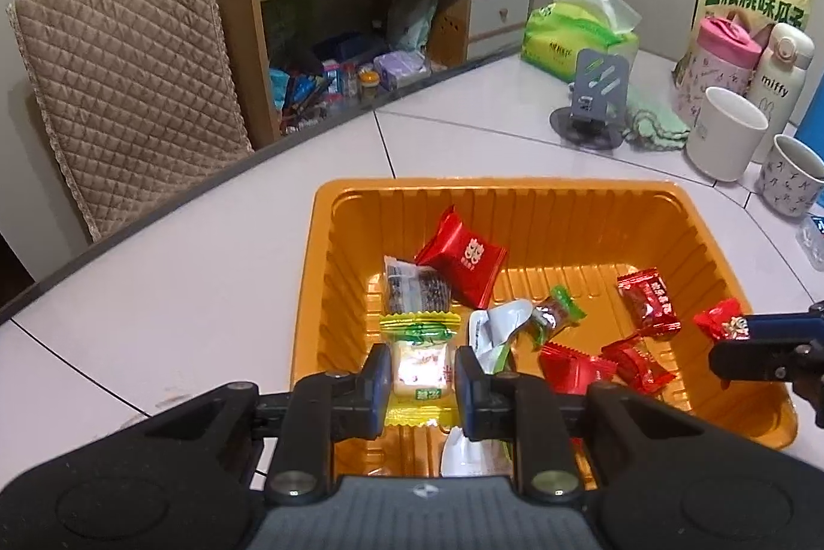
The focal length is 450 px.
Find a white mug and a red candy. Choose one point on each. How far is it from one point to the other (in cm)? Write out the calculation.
White mug: pixel (730, 125), depth ≈ 37.2 cm
Red candy: pixel (471, 263), depth ≈ 28.9 cm
Gap in the image plane ≈ 31.8 cm
Depth gap = 37.2 − 28.9 = 8.3 cm
Straight-line distance = √(gap in the image plane² + depth gap²) = √(31.8² + 8.3²) = 32.9 cm
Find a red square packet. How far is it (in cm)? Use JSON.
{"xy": [644, 292], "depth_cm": 29.8}
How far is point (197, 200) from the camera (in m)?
0.37
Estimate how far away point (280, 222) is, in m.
0.36
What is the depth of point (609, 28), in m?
0.50
